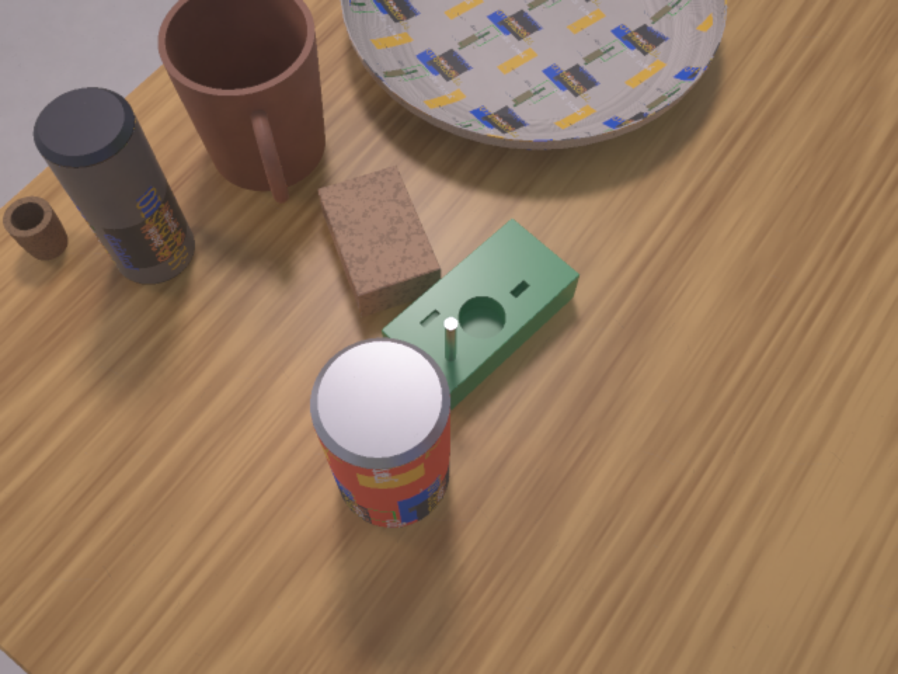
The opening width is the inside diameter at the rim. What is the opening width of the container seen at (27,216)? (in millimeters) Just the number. 21
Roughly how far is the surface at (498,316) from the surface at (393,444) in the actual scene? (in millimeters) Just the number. 171
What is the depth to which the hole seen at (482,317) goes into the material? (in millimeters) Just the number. 16
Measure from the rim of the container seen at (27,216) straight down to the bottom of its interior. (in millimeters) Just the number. 29
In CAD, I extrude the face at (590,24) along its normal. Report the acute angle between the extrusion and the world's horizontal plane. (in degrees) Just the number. 90
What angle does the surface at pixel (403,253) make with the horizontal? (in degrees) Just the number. 0
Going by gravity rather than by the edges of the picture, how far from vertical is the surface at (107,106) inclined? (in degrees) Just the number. 90
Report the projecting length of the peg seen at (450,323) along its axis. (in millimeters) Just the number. 44
